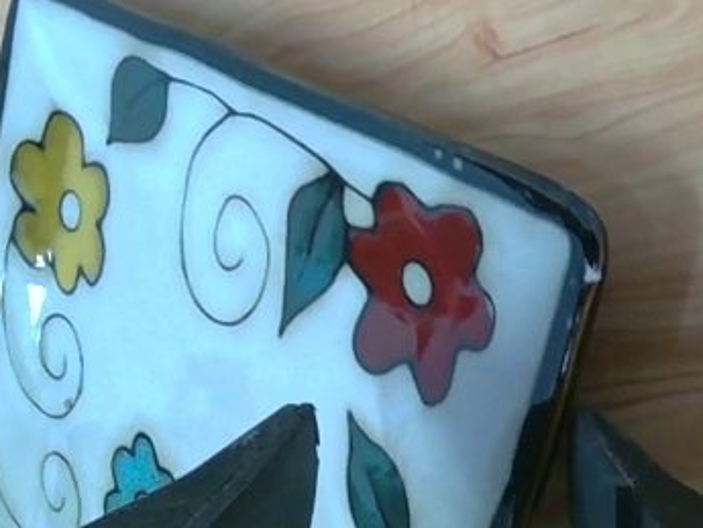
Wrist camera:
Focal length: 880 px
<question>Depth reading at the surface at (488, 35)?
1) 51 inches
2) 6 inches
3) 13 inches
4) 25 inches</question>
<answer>2)</answer>
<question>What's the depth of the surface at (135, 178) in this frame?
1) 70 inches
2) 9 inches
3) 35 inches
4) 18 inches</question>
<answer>2)</answer>
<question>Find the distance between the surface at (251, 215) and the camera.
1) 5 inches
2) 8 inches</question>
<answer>2)</answer>
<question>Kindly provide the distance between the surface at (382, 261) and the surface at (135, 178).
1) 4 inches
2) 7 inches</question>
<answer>1)</answer>
